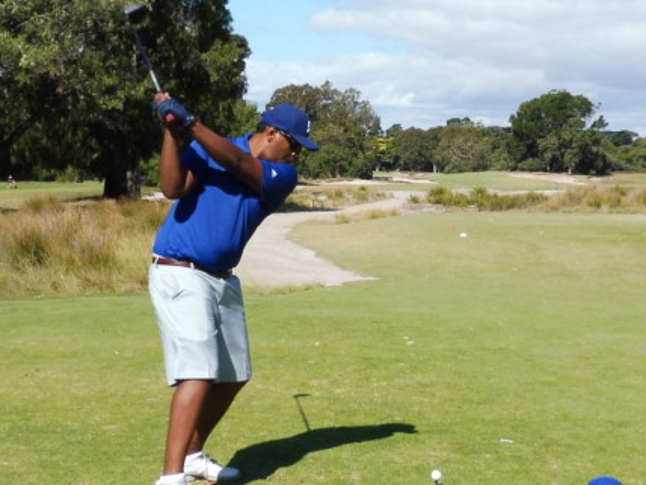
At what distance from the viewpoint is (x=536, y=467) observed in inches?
244

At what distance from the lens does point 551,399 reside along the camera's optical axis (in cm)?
815

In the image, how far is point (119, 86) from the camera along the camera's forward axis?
106 ft

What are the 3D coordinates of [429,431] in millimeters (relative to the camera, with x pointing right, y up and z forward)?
(675, -1187, 7072)

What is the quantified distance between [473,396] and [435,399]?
1.10 ft

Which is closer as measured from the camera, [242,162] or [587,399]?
[242,162]

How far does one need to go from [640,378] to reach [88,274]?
10033 millimetres

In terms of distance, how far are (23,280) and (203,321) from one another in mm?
11458

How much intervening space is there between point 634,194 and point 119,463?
46.0m

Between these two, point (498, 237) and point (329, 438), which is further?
point (498, 237)

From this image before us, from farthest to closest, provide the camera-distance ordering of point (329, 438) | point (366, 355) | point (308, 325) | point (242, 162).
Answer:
point (308, 325)
point (366, 355)
point (329, 438)
point (242, 162)

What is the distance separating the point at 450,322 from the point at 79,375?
15.8 feet

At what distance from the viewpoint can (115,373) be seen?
907cm

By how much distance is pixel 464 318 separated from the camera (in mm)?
12985

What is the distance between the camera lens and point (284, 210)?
4787 cm

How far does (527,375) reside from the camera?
30.1 feet

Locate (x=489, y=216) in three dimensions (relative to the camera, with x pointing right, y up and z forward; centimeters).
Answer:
(570, 87, 3779)

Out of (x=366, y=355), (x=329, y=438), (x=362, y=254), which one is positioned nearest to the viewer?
(x=329, y=438)

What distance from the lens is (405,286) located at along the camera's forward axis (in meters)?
17.8

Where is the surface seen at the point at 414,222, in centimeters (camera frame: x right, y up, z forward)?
(275, 59, 3336)

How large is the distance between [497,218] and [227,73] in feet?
45.4

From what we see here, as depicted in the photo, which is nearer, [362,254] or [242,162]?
[242,162]

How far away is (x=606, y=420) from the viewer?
7.42 metres
